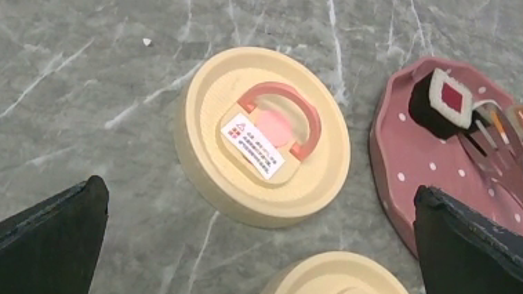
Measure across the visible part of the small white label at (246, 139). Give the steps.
Real size ≈ 4.0 cm
Opposite edges: (229, 121), (276, 170)
Apparent size = √((276 − 229)² + (170 − 121)²) = 68 px
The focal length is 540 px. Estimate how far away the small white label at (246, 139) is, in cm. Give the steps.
Depth = focal length × real size / apparent size = 540 × 4.0 / 68 = 31.8 cm
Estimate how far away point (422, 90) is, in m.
0.414
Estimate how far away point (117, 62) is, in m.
0.321
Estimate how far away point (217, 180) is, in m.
0.302
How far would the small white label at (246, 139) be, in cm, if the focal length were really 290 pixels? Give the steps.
Depth = focal length × real size / apparent size = 290 × 4.0 / 68 = 17.1 cm
